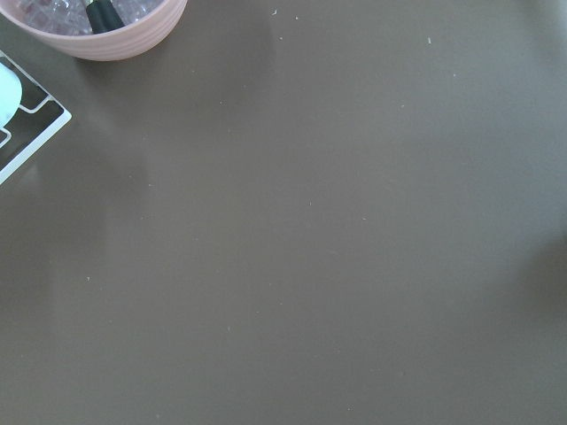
Between pixel (357, 204) and pixel (413, 329), what's the distance, in millimetres? A rough figure will do.
Answer: They're about 139 millimetres apart.
Please tell me the depth of pixel (516, 397) as seen from the camera. In millimetres, please. A rough figure will do.
Answer: 406 millimetres or so.
Measure pixel (97, 321) to pixel (516, 397), straight line. In millimetres, please. A rough figure will do.
Answer: The distance is about 421 millimetres.
I want to know how far pixel (205, 369) is from pixel (262, 331). In millimetres, please. A rough figure will do.
Answer: About 66 millimetres, straight-line.
the depth at pixel (97, 321), in millimetres? A rough figure will do.
Answer: Around 403 millimetres.
